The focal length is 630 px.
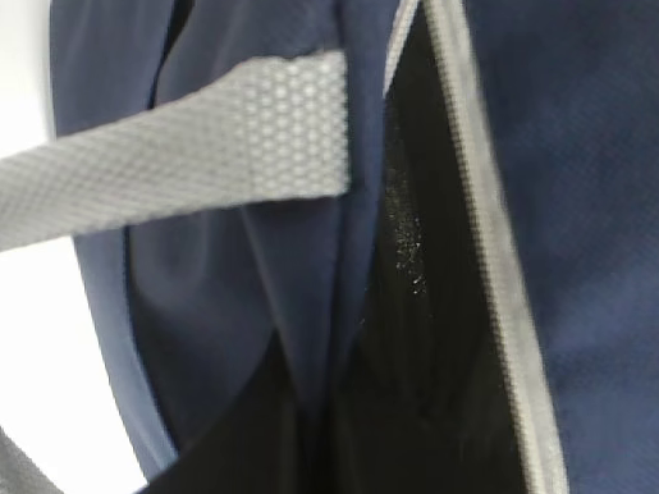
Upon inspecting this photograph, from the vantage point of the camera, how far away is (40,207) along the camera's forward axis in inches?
4.16

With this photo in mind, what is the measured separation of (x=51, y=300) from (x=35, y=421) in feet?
0.20

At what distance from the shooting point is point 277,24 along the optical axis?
94 millimetres

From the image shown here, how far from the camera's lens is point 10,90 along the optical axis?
0.27 metres

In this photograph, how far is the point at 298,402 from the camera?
0.09 meters

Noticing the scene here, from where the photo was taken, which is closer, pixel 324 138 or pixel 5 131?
pixel 324 138

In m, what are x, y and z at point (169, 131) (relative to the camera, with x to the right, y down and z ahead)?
(-0.025, -0.018, 0.097)

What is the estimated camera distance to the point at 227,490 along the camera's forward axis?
0.217 feet

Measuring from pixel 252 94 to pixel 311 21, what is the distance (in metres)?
0.01

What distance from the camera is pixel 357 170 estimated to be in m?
0.10

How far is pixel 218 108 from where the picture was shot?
95 mm

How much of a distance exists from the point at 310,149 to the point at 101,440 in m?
0.27

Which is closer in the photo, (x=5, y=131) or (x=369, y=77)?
(x=369, y=77)

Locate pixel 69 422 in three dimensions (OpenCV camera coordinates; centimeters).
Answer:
(-12.6, 8.6, 30.6)

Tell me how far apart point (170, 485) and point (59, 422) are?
0.27 meters

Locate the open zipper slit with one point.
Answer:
(407,264)

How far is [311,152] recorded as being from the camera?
9.4 cm

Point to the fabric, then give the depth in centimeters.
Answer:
(310,291), 9.8 centimeters
